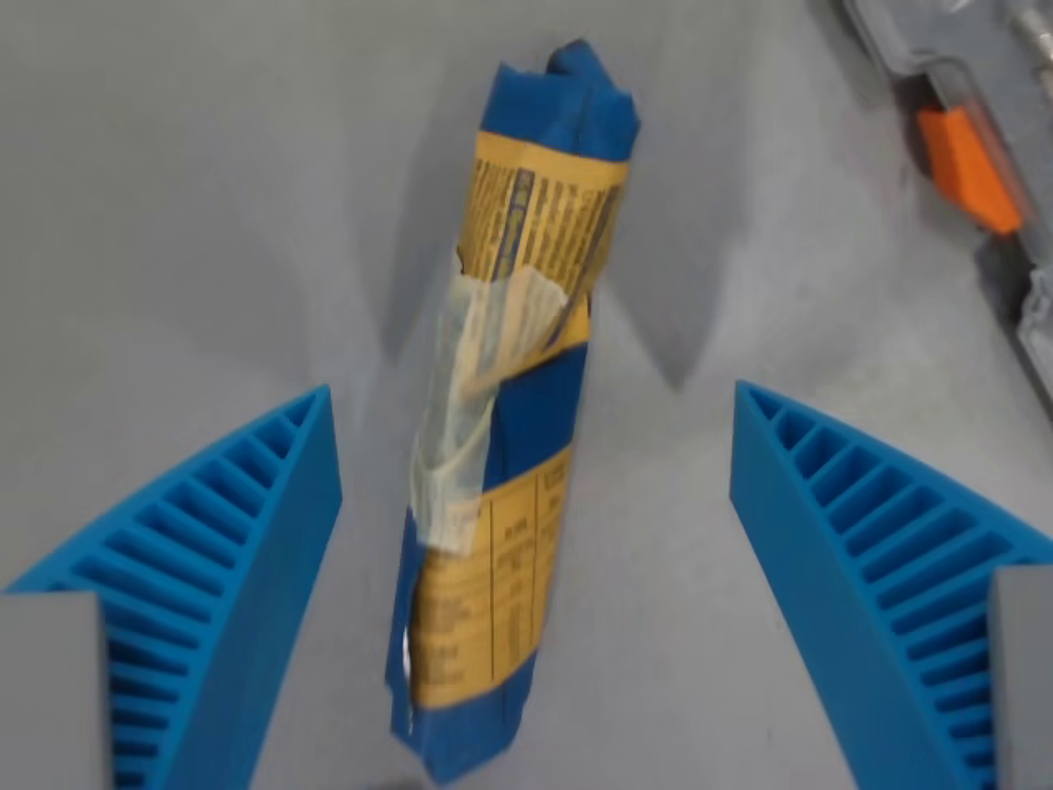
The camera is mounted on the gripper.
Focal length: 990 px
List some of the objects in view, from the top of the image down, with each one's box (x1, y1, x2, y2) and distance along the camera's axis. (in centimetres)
blue yellow wrapped package: [387, 41, 638, 783]; 16.7 cm
orange plastic part: [916, 107, 1023, 235]; 18.9 cm

